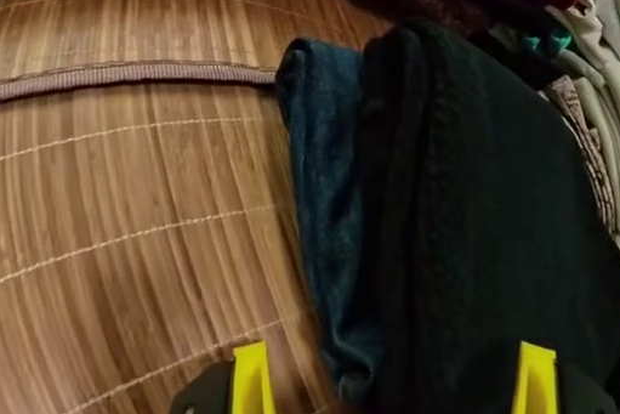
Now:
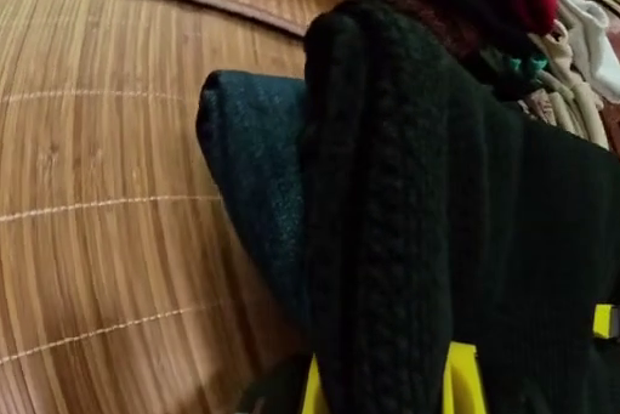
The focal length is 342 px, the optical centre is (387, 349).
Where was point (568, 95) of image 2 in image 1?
[598, 80]
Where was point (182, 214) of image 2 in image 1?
out of view
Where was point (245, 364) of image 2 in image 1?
out of view
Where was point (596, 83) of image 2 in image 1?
out of view
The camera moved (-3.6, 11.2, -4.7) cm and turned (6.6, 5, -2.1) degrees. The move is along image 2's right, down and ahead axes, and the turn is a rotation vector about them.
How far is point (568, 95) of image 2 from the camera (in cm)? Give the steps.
In image 1: (598, 80)
Lens distortion: too large to triangulate
Depth by eye: about 39.6 cm
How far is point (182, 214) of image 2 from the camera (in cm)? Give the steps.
In image 1: out of view, so can't triangulate
Depth by eye: about 14.9 cm
